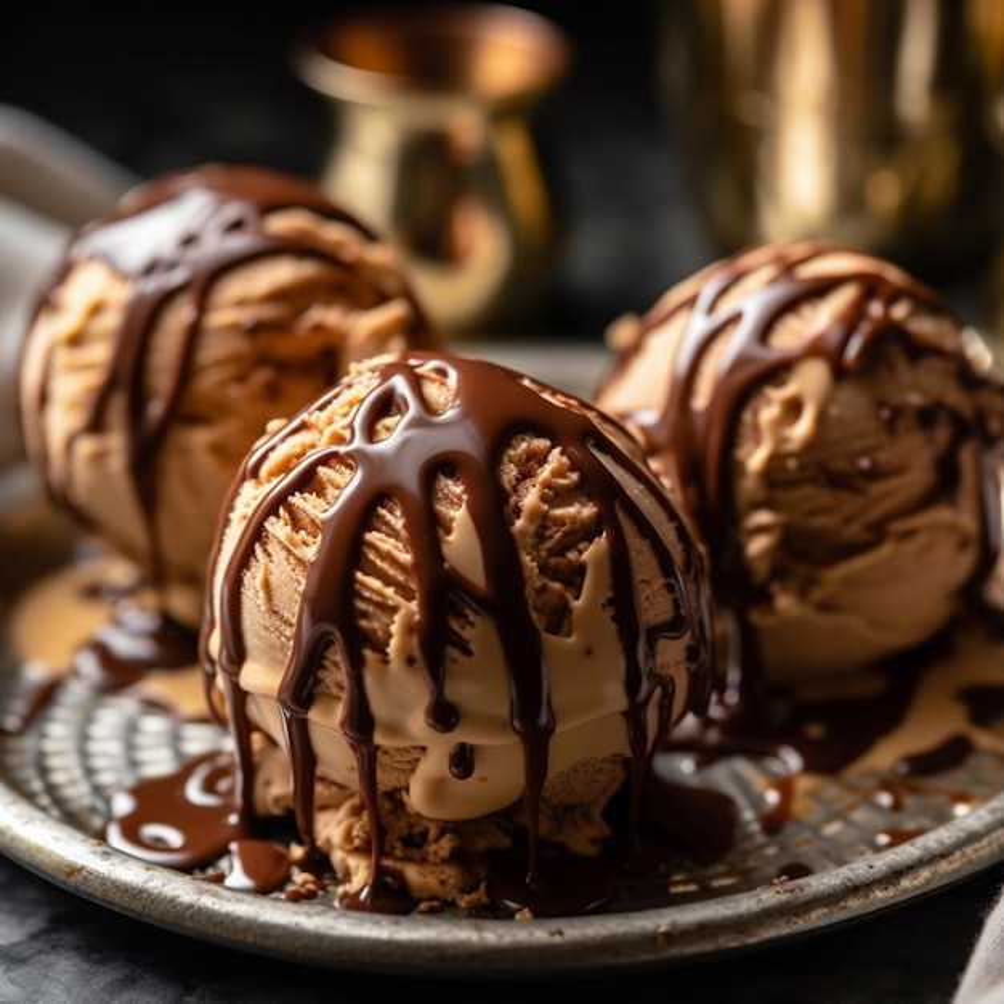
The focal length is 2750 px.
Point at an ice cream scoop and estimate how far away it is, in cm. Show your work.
Position in the image: (449, 621)
Endpoints: (425, 895), (473, 361)
Span in pixels = sqrt((473 - 425)^2 + (895 - 361)^2) = 536 px
Physical span ≈ 6.4 cm
Distance from the camera = focal length * physical span / span in pixels = 2750 * 6.4 / 536 = 32.8 cm
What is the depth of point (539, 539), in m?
0.326
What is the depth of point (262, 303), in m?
0.387
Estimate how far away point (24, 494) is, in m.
0.439
